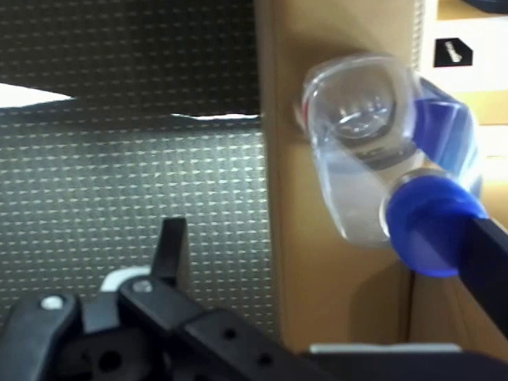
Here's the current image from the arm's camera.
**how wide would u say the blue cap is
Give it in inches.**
1.0in

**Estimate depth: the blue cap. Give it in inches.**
6.4in

